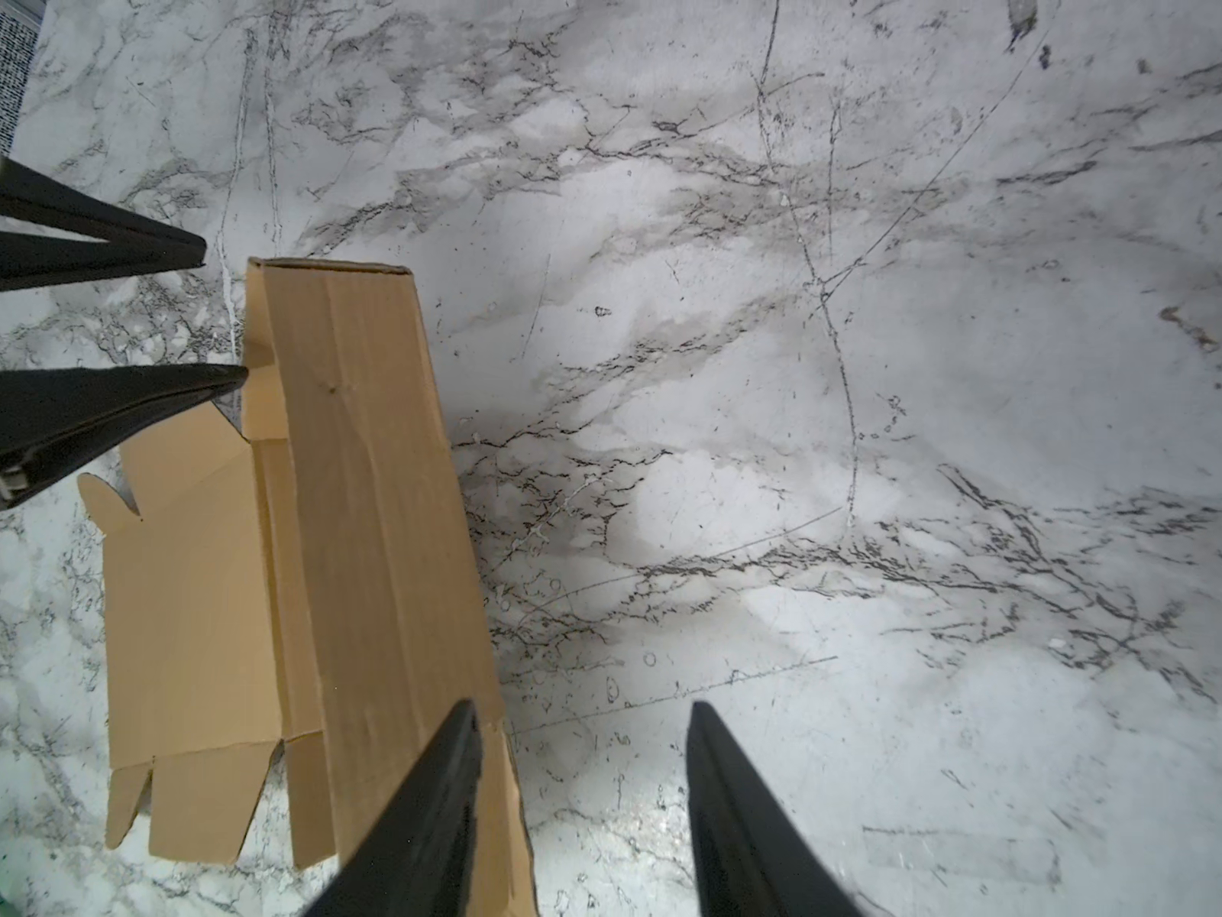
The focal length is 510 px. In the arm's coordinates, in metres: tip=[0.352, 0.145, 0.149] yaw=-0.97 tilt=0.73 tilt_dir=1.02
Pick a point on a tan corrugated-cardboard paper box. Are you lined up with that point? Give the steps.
Tan corrugated-cardboard paper box: pixel (303, 504)
Spot straight below the gripper: (700, 633)
Gap right in the image: about -0.095 m
Gap up in the image: about 0.043 m
Image right, in the arm's axes = (cos(yaw), sin(yaw)) = (cos(-0.97), sin(-0.97)) = (0.565, -0.825)
Image up, in the arm's axes = (-sin(yaw), cos(yaw)) = (0.825, 0.565)
Move = gap right * image right + gap up * image up = -0.095 * (0.565, -0.825) + 0.043 * (0.825, 0.565) = (-0.018, 0.103) m
Target = tip + move = (0.352, 0.145) + (-0.018, 0.103) = (0.334, 0.248) m
Distance to move = sqrt((-0.018)^2 + 0.103^2) = 0.105 m
Lined up (within 0.02 m)? 0.105 >= 0.02, so no
